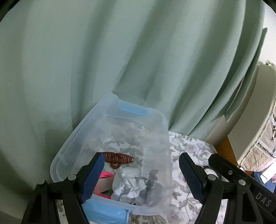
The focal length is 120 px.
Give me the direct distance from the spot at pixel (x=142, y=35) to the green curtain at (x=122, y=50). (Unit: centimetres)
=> Around 9.0 cm
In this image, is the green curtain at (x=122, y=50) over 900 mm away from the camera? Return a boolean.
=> False
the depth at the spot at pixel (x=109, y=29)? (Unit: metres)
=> Around 0.279 m
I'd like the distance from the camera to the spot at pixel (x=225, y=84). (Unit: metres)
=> Around 0.368 m
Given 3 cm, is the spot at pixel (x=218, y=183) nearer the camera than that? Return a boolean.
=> False
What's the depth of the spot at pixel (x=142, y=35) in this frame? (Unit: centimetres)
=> Around 34.7 cm
